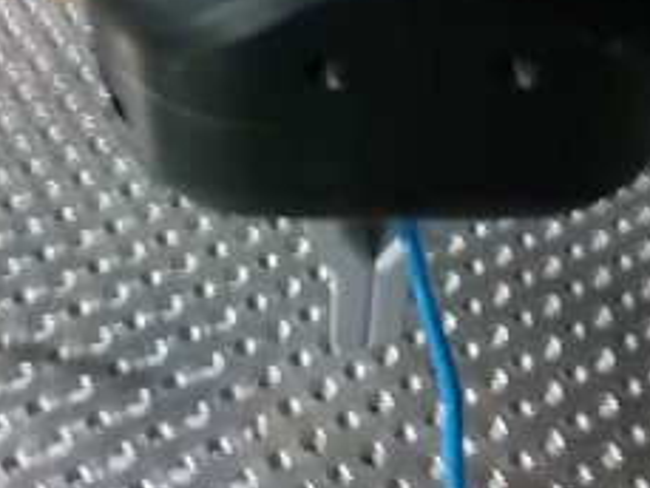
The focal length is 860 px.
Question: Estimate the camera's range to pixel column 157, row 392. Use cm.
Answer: about 28.7 cm

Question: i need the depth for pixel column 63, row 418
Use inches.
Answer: about 10.9 in

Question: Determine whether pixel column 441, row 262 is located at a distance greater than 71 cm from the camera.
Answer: nope

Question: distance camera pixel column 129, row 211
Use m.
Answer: about 0.336 m

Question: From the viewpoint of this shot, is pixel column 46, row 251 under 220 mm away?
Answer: nope

